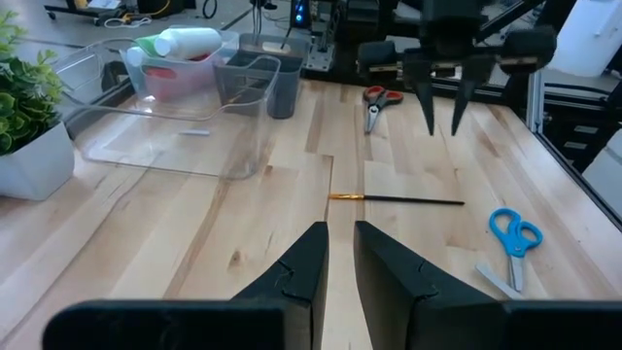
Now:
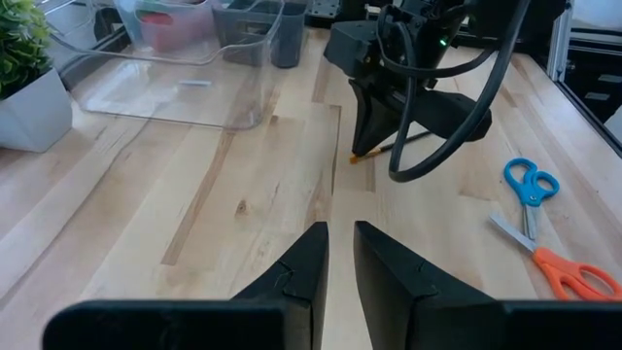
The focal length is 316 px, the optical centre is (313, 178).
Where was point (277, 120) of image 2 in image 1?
[271, 169]
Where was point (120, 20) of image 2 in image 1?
[126, 72]
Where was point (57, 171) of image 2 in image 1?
[55, 220]
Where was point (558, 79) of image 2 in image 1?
[537, 130]
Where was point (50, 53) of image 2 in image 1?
[59, 109]
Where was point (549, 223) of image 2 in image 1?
[535, 274]
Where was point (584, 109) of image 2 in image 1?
[562, 159]
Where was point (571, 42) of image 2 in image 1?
[546, 96]
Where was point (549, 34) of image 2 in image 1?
[526, 88]
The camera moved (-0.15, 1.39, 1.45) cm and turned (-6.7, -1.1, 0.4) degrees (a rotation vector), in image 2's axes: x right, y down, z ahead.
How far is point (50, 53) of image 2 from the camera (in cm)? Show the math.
In image 1: (59, 109)
Lens distortion: small
Without the rotation = (59, 109) rotated by (6.7, 1.1, -0.4) degrees = (60, 72)
Disparity in y = 72 - 53 = 19 px
Pixels from centre = 72 - 178 = -106 px
Depth = (focal length × move down - pixels from centre × move ahead) / disparity = (316 × 1.39 - (-106) × 1.45) / 19 = (439.24 - (-153.7)) / 19 = 592.94 / 19 = 31.2 cm
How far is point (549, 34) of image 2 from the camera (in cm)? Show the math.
In image 1: (526, 88)
Lens distortion: small
Without the rotation = (526, 88) rotated by (6.7, 1.1, -0.4) degrees = (543, 43)
Disparity in y = 43 - 34 = 9 px, too small to triangulate
Depth ≈ 57.1 cm
